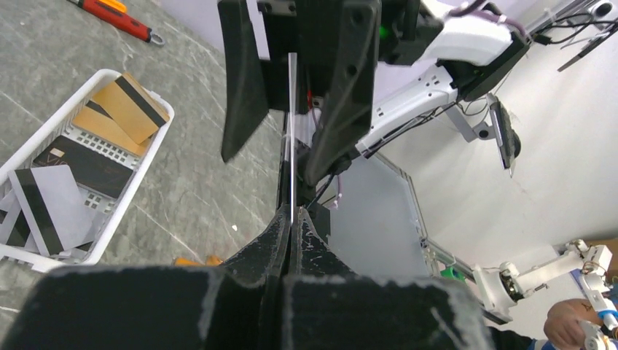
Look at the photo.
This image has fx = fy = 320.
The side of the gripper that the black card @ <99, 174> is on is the left.
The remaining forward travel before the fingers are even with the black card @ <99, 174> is 14.9 centimetres.
